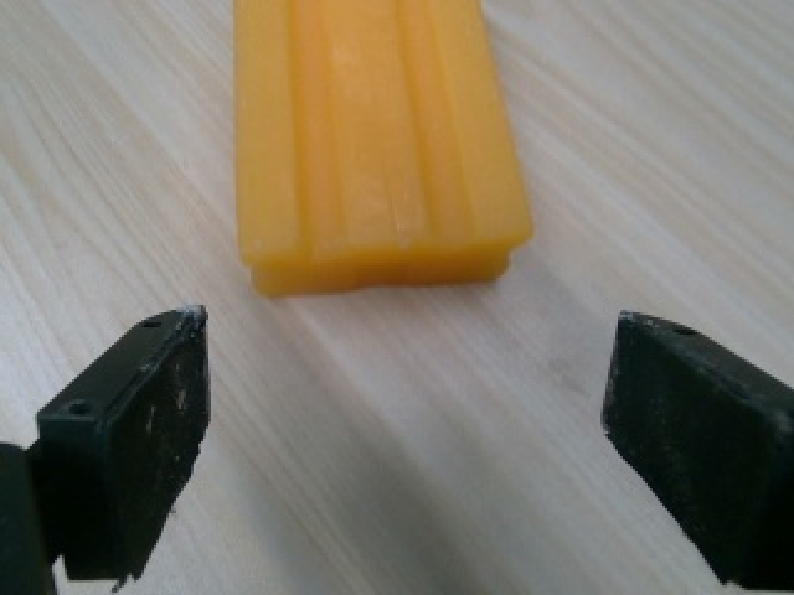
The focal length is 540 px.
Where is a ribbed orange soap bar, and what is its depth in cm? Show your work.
Location: (383, 199)
Endpoints: (237, 148), (510, 136)
Apparent size = √((510 − 237)² + (148 − 136)²) = 273 px
Actual size ≈ 6.9 cm
Distance from the camera = focal length × actual size / apparent size = 540 × 6.9 / 273 = 13.6 cm
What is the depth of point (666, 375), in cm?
8.0
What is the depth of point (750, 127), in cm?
17.9
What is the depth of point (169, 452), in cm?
7.9
